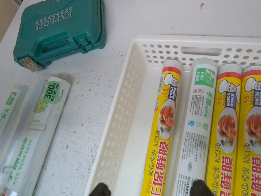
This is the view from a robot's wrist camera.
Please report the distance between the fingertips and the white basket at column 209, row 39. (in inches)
9.7 in.
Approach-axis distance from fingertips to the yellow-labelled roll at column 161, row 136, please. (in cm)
15.2 cm.
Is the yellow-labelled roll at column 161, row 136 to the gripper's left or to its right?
Right.
